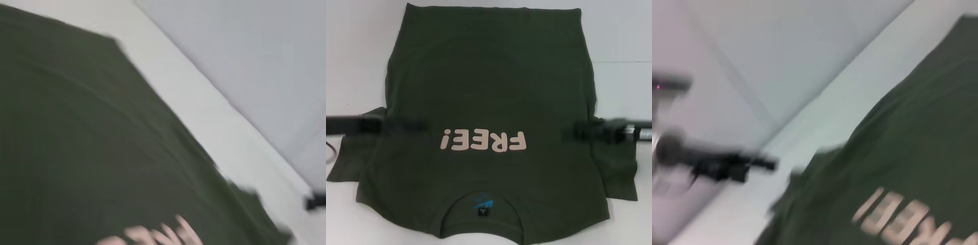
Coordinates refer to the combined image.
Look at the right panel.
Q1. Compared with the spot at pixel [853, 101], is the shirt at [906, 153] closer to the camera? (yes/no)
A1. Yes

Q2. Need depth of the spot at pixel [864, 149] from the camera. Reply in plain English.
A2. Roughly 20.8 inches.

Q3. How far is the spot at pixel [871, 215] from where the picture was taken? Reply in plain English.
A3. Its depth is about 16.4 inches.

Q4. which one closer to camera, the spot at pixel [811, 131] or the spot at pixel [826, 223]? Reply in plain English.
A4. The closer one is the spot at pixel [826, 223].

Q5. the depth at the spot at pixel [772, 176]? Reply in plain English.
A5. 27.3 inches from the camera.

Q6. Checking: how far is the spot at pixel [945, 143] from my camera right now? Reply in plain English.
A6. I'd estimate 17.2 inches.

